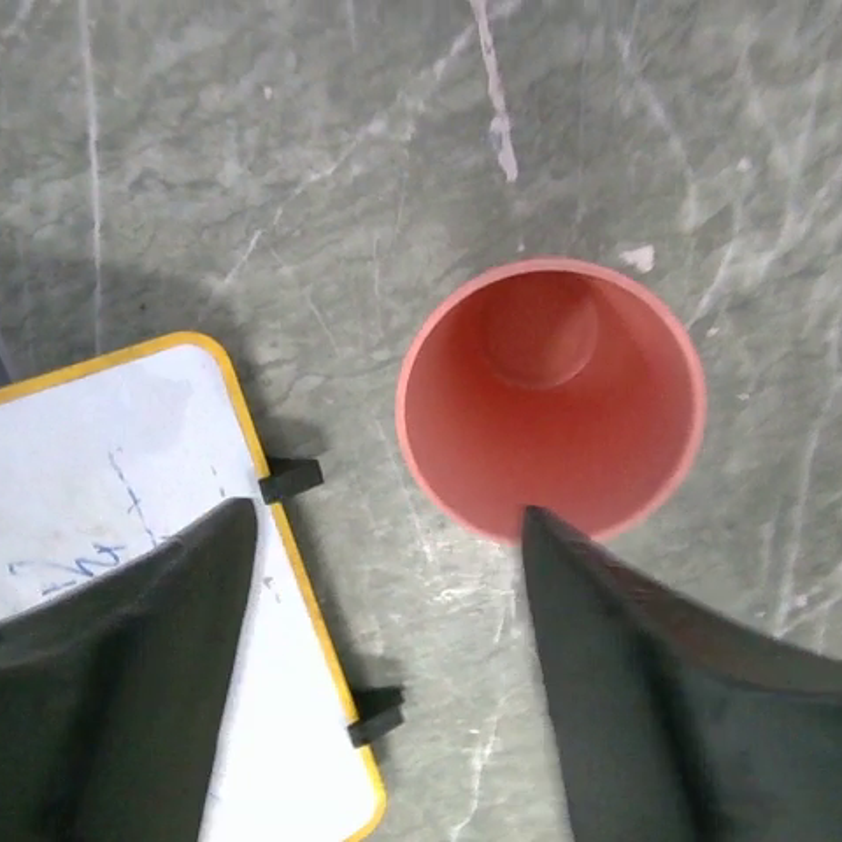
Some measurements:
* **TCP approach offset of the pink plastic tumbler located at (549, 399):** 13 centimetres
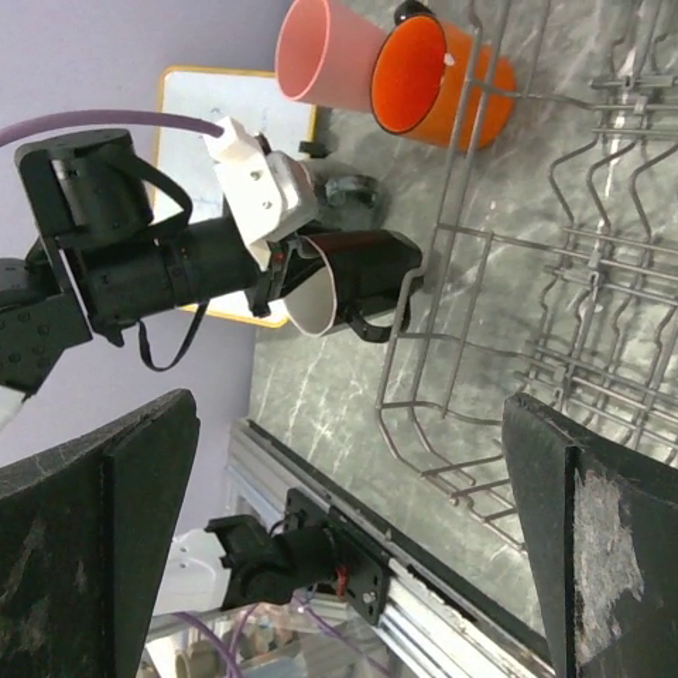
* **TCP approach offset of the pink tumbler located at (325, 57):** 37 centimetres
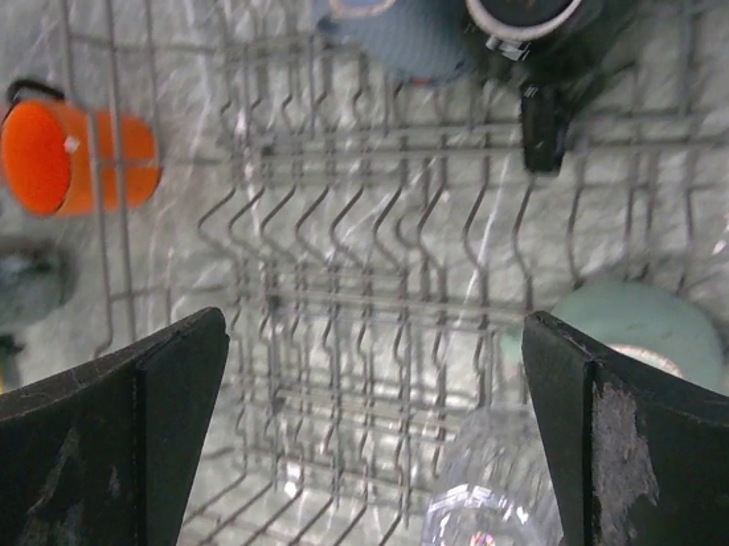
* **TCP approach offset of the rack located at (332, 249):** 17 centimetres
